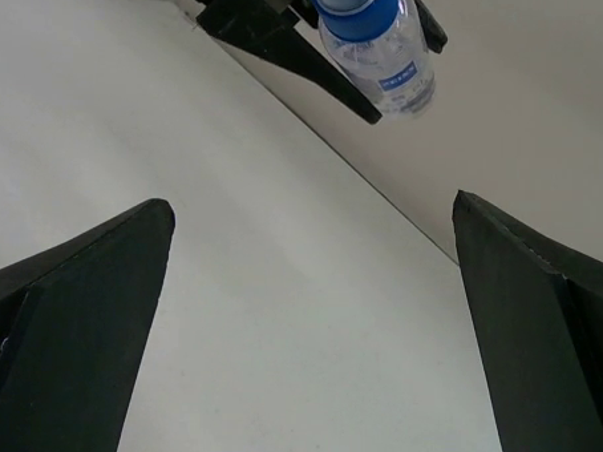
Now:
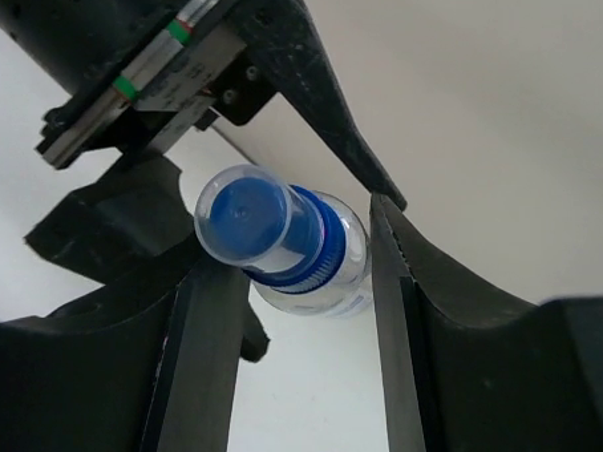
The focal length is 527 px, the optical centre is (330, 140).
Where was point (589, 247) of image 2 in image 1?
out of view
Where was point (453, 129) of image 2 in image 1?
[509, 96]
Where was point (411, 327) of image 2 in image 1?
on the gripper
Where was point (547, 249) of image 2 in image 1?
out of view
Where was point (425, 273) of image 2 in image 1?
on the gripper
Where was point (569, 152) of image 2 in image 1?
out of view
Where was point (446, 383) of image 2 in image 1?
on the gripper
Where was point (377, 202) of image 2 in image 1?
on the gripper
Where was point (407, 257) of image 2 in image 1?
on the gripper
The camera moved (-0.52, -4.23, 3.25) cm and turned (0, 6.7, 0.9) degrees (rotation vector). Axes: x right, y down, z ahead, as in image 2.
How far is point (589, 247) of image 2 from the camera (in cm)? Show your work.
In image 1: out of view, so can't triangulate
Estimated depth ≈ 55.6 cm
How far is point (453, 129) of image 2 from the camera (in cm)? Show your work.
In image 1: (509, 96)
Lens distortion: small
With the camera's turn undone = (509, 96) rotated by (0, -6.7, -0.9) degrees = (442, 95)
Parallax in y = 95 - 129 = -34 px
Pixels from centre = 95 - 140 = -45 px
Depth = (focal length · move down - pixels from centre · move ahead) / parallax = (527 · (-4.23) - (-45) · 3.25) / (-34) = (-2229.21 - (-146.25)) / (-34) = -2082.96 / (-34) = 61.3 cm
